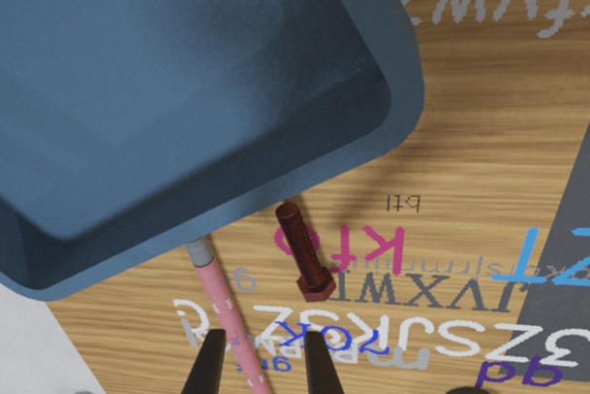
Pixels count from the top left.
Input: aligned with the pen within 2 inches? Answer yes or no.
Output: yes
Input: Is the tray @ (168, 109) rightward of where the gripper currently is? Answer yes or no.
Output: no
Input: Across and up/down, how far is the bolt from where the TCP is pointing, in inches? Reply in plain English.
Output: Needs 0.5 inches right and 0.5 inches up to point at the bolt.
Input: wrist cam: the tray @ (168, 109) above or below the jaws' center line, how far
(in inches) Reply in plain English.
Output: 2.4 inches up.
